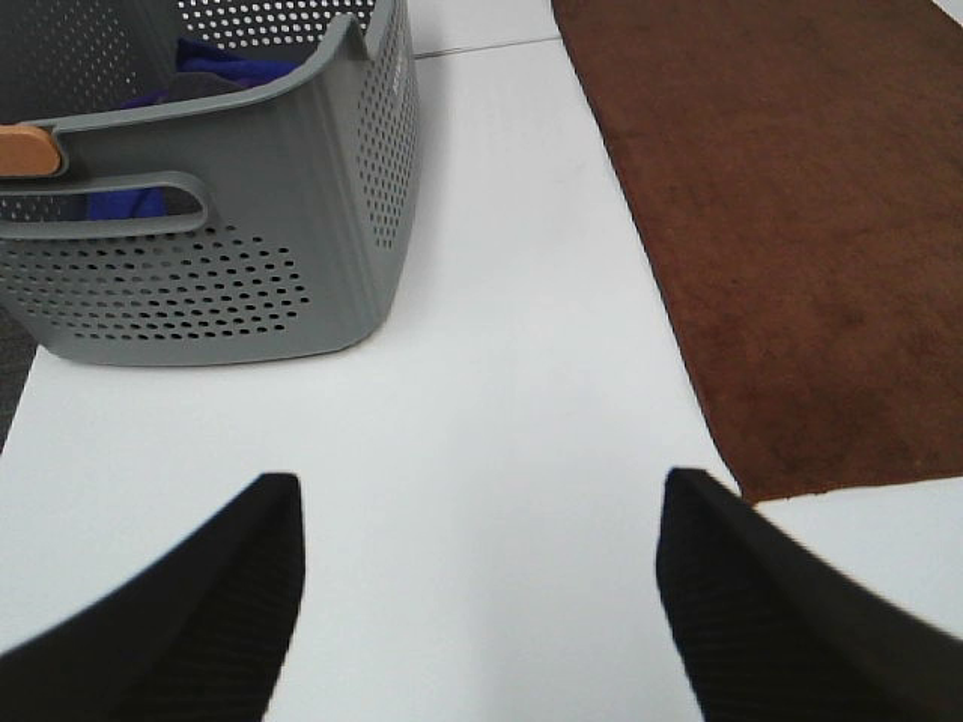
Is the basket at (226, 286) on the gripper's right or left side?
With respect to the fingers, the basket at (226, 286) is located on the left.
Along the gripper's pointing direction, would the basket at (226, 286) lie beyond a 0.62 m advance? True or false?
False.
